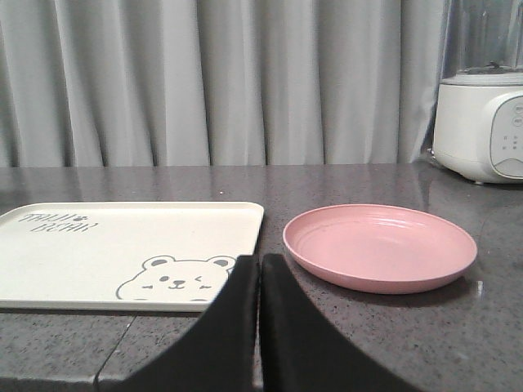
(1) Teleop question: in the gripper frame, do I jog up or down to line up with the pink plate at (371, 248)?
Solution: For pointing at the pink plate at (371, 248), the required vertical shift in the gripper's frame is down.
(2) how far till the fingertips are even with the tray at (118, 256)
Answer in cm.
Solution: Looks like 30.3cm.
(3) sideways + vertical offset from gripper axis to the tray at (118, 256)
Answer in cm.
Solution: Aligning the claw with the tray at (118, 256) in gripper coordinates takes 15.9cm to the left and 17.4cm down.
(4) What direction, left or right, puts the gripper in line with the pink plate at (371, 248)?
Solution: I'm going with right.
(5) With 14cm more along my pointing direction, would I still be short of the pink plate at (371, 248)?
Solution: yes
